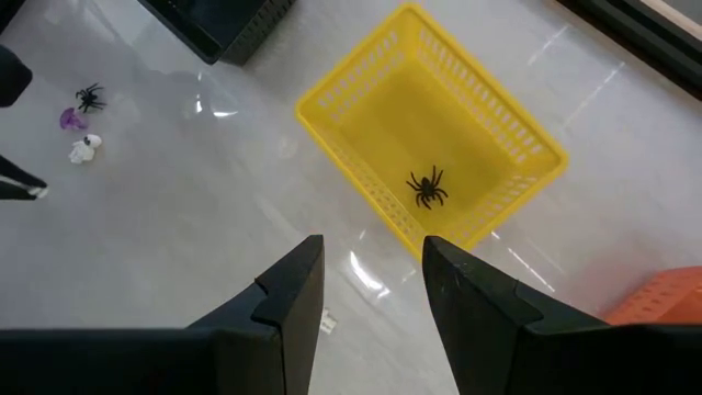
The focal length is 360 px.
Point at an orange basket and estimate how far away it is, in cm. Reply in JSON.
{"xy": [666, 302], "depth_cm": 21.3}
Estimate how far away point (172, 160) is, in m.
0.34
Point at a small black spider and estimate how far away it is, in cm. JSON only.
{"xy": [86, 94], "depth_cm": 36.2}
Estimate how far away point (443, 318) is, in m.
0.09
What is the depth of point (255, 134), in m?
0.32
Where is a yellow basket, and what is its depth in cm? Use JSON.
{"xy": [408, 111], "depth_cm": 29.2}
